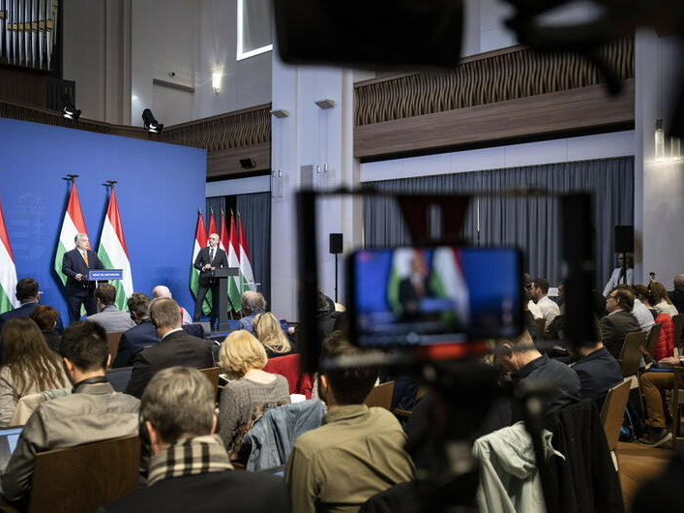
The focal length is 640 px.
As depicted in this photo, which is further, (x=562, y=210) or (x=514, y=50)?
(x=514, y=50)

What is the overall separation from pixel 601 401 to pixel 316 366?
3.09 metres

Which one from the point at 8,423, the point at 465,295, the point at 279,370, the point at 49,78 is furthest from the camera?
the point at 49,78

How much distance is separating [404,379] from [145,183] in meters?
7.07

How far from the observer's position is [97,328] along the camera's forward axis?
2.59m

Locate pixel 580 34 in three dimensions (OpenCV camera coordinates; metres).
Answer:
(0.23, -0.21, 0.63)

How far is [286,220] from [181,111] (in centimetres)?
491

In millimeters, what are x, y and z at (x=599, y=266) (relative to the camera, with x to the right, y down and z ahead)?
(3564, 141, 9119)

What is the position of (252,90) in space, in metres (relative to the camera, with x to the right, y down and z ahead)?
(-1.95, -3.59, 13.88)

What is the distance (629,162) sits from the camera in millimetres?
8755

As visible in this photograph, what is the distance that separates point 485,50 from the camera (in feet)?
33.5

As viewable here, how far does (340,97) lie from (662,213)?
5.49 metres

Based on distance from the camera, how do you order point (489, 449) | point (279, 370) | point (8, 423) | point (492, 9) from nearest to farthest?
point (489, 449)
point (8, 423)
point (279, 370)
point (492, 9)

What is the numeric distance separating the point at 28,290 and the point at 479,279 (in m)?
5.25

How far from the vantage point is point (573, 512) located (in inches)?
97.4

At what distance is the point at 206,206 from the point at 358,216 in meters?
4.26

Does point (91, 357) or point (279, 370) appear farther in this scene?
point (279, 370)

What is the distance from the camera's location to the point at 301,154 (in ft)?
38.4

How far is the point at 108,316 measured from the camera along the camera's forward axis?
17.6ft

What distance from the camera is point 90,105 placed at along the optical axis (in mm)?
13947

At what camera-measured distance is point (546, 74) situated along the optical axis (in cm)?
907

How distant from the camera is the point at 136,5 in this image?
46.3 feet
